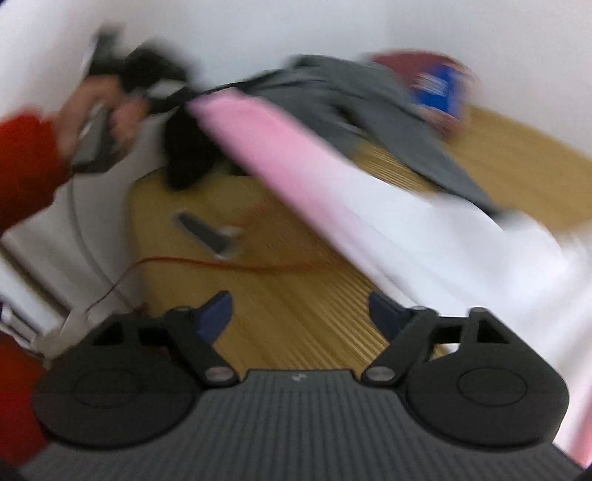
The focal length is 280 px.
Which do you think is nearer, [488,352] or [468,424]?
[468,424]

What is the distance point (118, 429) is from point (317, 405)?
1.69 inches

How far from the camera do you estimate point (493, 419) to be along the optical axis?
40 millimetres

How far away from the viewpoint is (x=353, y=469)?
1.39 inches

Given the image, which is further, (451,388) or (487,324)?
(487,324)

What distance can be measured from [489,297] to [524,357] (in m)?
0.29

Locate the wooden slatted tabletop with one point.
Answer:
[296, 326]

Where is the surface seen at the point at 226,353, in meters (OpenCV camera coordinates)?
(-0.083, 0.108, 0.283)

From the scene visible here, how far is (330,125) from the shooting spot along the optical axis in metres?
0.51

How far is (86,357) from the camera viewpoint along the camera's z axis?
0.185 feet

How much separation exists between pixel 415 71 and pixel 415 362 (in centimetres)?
79.2

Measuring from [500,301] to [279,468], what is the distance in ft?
1.15

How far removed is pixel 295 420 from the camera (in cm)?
4.7

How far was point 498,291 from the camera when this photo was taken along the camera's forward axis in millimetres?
287

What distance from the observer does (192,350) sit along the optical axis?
0.235 ft

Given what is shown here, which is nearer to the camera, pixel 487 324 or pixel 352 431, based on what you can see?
pixel 352 431

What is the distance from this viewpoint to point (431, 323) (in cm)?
8.7

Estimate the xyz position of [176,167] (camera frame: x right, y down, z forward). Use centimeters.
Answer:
(-27.6, -19.5, 53.9)
